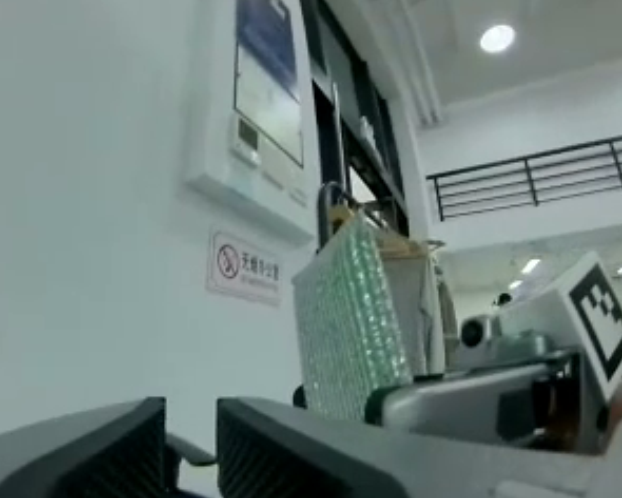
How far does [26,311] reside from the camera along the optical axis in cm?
24.4

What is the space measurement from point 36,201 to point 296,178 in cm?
62.2

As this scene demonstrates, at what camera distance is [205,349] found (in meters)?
0.500

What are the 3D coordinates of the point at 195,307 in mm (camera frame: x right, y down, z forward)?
(-185, 98, 495)

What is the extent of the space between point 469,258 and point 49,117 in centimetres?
608.6

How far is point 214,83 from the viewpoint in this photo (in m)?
0.561

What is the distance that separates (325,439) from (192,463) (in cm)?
24.4

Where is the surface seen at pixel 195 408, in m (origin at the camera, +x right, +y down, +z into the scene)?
(-0.171, 0.261, 0.457)

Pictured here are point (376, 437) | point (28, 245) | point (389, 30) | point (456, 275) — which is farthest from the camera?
point (456, 275)

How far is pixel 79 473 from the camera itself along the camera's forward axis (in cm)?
5.1

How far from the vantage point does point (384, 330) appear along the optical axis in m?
0.141

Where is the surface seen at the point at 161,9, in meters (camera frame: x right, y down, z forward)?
(-0.258, -0.486, 0.494)

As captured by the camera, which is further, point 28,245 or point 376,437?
point 28,245

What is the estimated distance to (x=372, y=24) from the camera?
3675mm

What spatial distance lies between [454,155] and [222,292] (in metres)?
6.005

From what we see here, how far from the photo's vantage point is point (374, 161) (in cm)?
305.5

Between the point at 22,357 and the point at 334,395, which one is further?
the point at 22,357

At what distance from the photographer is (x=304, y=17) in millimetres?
2514

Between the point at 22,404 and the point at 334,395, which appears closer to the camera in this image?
the point at 334,395

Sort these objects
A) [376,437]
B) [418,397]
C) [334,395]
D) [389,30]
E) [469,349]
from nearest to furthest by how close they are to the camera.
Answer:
[376,437] < [418,397] < [334,395] < [469,349] < [389,30]

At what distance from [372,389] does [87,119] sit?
0.449m

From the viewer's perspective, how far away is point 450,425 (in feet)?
0.365

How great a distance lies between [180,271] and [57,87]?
0.331 meters
